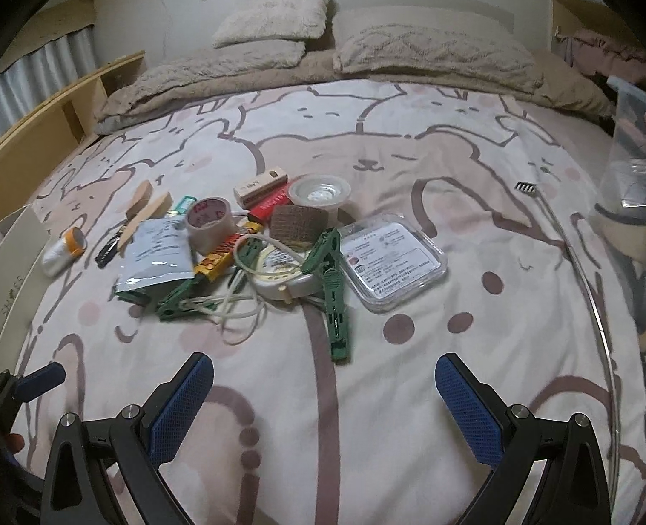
1. farther from camera: point (219, 266) than the bed at (409, 413)? Yes or no?
Yes.
2. In terms of depth, which comes first from the camera: point (387, 160) or point (526, 386)?
Point (526, 386).
3. Tell me the distance from the viewpoint to point (123, 332). [centimetres]
17.0 cm.
4. Report the depth value at point (343, 504). [centimetres]
8.8 cm.
5. Can you tell how far point (313, 105) is from the camera, in centimetres?
45.0 cm.
6. Work out how far point (171, 318) is from the camera's viewpoint. [centimetres]
17.5 cm.
7. From point (123, 332), how far is the bed at (409, 413), in centimetres?
22.4 cm.
